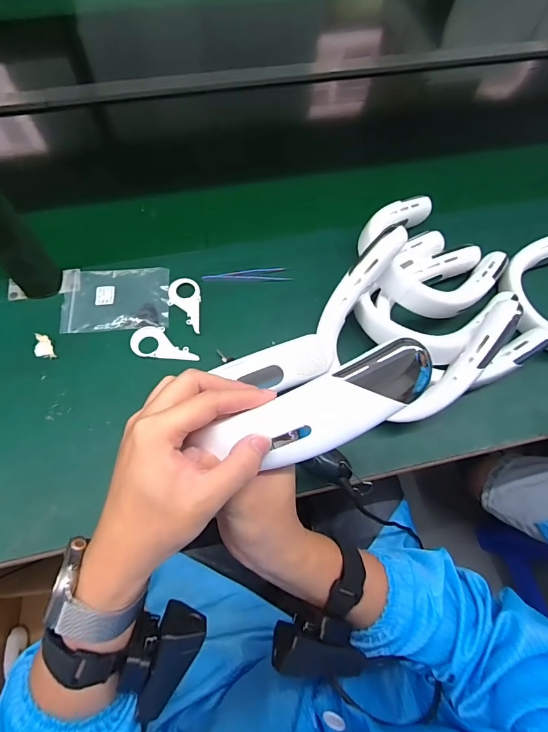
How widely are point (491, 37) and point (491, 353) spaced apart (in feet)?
6.818

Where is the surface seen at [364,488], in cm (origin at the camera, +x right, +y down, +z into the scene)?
(10.9, 14.8, 47.8)

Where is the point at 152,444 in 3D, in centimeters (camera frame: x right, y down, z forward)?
(-7.3, 4.7, 23.8)

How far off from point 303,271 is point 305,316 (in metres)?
0.080

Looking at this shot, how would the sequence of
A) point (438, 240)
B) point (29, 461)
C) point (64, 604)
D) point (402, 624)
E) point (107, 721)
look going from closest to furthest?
point (64, 604), point (107, 721), point (402, 624), point (29, 461), point (438, 240)

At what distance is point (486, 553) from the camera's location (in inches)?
47.39

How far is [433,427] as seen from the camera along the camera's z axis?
0.520 meters

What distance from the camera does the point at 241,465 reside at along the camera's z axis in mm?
250

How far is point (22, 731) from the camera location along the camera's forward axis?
0.250m

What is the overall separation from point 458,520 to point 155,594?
0.979 m

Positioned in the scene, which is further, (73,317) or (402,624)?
(73,317)

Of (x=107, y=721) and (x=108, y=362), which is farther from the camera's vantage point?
(x=108, y=362)

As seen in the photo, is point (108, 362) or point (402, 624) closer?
point (402, 624)

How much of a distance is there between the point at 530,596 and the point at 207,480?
1311 mm

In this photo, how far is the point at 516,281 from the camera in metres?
0.578

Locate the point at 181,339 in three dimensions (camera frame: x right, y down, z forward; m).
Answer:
(-0.129, -0.037, 0.554)

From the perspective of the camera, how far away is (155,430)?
0.241 m

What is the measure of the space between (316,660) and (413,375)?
0.751 feet

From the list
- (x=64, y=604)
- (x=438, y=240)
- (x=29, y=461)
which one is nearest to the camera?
(x=64, y=604)

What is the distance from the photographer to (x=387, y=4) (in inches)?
80.64

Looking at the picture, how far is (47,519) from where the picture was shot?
0.470 m

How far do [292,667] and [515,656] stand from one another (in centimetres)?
17.5

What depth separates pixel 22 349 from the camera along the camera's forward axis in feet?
1.784
